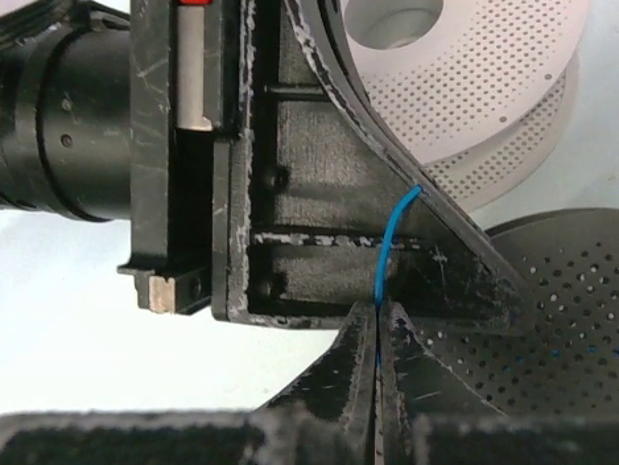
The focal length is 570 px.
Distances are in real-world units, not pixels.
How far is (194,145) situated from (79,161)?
35 millimetres

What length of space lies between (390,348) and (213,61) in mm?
79

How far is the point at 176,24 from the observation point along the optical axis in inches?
5.46

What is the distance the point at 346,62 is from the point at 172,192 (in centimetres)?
6.5

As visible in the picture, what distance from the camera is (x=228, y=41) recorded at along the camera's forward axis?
0.139 meters

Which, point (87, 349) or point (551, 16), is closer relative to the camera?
point (551, 16)

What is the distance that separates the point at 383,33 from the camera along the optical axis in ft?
1.032

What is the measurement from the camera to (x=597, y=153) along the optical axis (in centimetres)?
29.9

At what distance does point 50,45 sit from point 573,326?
0.163m

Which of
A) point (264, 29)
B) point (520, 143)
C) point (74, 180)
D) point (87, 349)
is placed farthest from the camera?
point (87, 349)

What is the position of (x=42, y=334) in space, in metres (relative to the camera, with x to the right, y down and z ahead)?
(-0.170, 0.066, 0.387)

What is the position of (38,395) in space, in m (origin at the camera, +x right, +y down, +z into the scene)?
(-0.166, 0.101, 0.370)

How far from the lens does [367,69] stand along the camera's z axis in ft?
0.963

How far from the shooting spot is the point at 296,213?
15.6 cm

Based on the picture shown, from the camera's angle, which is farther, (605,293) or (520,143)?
(520,143)

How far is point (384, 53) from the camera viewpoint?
29.4 cm

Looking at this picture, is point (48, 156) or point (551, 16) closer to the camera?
point (48, 156)

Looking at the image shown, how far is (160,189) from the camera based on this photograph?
0.141 metres

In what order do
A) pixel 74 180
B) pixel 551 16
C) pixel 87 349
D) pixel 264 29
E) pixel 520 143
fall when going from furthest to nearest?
pixel 87 349 > pixel 520 143 > pixel 551 16 > pixel 74 180 > pixel 264 29

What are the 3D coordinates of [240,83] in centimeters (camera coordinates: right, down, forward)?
(-1.6, -3.6, 14.2)

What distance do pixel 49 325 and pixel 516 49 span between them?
1.079 ft

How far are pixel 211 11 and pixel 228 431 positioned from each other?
0.122 metres

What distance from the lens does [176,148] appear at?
14.2 centimetres
